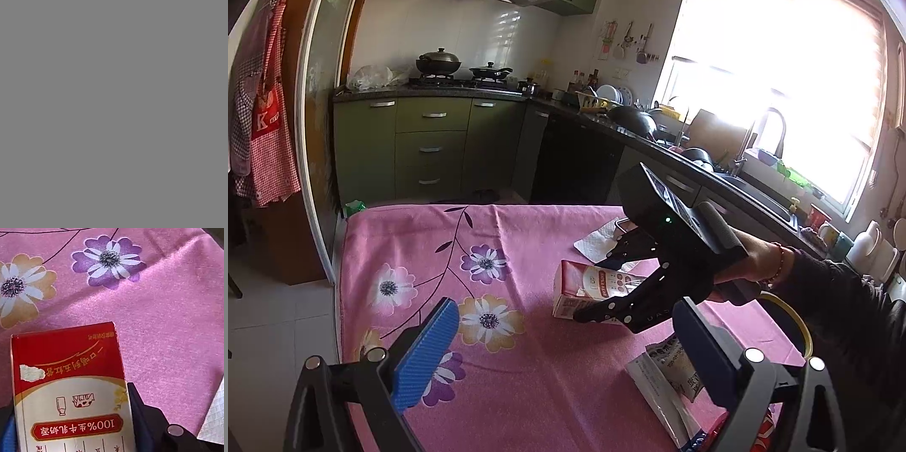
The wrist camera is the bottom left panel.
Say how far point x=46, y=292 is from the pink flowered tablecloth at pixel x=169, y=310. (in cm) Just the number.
9.8
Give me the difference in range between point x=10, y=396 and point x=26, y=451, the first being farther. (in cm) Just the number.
4.4
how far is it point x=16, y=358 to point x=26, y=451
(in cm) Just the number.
4.5
